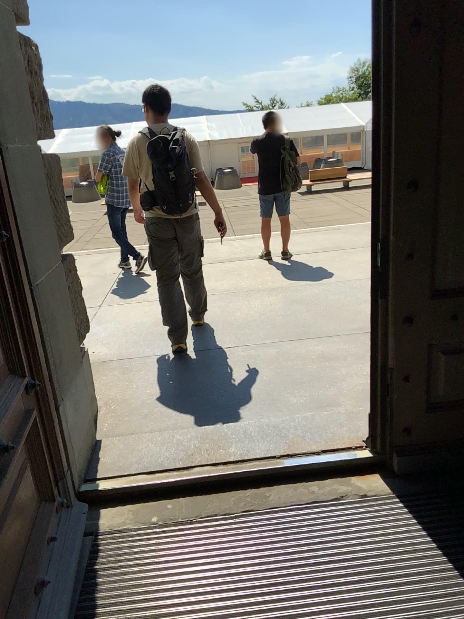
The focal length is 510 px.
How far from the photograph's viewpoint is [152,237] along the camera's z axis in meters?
3.63

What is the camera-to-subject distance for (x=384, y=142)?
1840 millimetres

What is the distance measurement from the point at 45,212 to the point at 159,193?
1274mm

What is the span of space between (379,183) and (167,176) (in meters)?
1.75

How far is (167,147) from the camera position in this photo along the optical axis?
3.24m

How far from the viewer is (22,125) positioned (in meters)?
1.91

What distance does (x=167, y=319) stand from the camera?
11.8ft

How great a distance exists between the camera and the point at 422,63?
5.83 ft

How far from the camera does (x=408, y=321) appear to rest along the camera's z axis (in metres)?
2.05

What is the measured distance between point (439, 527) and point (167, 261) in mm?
2373

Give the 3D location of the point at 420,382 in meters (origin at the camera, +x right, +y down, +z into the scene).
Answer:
(0.79, 0.33, 2.13)

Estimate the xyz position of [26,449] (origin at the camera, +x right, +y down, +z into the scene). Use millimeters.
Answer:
(-669, 481, 1680)

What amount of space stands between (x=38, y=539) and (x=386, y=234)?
1605 mm

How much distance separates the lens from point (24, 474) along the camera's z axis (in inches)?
63.5

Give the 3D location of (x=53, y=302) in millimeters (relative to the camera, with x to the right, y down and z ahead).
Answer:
(-739, -2, 2133)

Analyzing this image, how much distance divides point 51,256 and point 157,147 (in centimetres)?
136

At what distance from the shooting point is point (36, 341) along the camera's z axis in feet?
5.65
